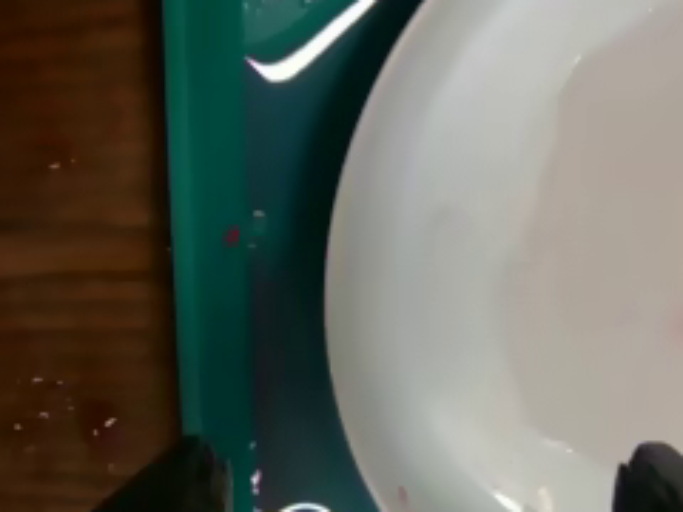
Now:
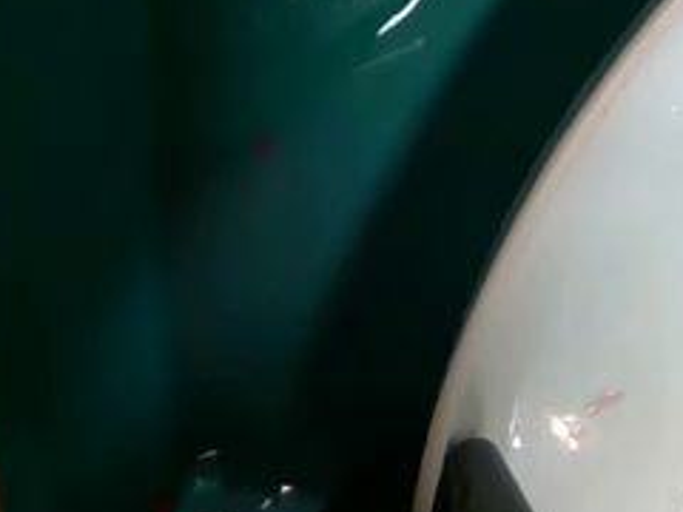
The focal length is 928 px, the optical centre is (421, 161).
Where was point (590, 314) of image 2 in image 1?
[454, 145]
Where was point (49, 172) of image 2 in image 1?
[194, 57]
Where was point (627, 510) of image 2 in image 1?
[480, 263]
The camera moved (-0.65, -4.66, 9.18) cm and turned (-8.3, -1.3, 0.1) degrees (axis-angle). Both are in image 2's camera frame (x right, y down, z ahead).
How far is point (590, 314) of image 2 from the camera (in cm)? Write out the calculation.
Match in image 1: (454, 145)
Lens distortion: small
Without the rotation = (454, 145) rotated by (8.3, 1.3, -0.1) degrees = (476, 9)
Shift in y = 9 − 314 = -305 px
Pixels from centre = 9 − 161 = -152 px
Depth = (focal length × move down − pixels from centre × move ahead) ÷ shift = (928 × (-4.66) − (-152) × 9.18) ÷ (-305) = (-4324.48 − (-1395.36)) ÷ (-305) = -2929.12 ÷ (-305) = 9.6 cm
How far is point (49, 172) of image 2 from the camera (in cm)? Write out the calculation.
Match in image 1: (194, 57)
Lens distortion: small
Without the rotation = (194, 57) rotated by (8.3, 1.3, -0.1) degrees = (210, -81)
Shift in y = -81 − 172 = -253 px
Pixels from centre = -81 − 161 = -242 px
Depth = (focal length × move down − pixels from centre × move ahead) ÷ shift = (928 × (-4.66) − (-242) × 9.18) ÷ (-253) = (-4324.48 − (-2221.56)) ÷ (-253) = -2102.92 ÷ (-253) = 8.3 cm
